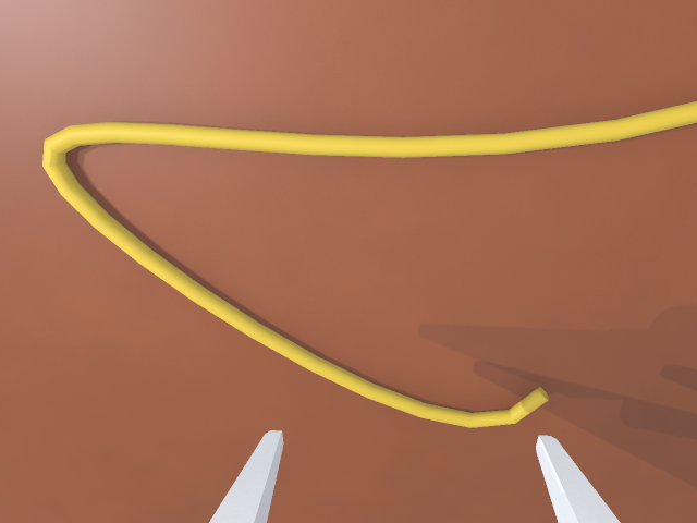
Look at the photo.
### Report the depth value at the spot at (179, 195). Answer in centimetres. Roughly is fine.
Approximately 17 centimetres.

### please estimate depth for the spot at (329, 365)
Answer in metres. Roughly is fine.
Approximately 0.20 metres.

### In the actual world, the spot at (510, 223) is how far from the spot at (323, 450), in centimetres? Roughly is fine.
Approximately 15 centimetres.

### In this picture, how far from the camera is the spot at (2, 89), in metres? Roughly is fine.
Approximately 0.16 metres.

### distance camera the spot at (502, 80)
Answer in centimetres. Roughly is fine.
Approximately 14 centimetres.

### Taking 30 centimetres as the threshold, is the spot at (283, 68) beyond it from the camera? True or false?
False.

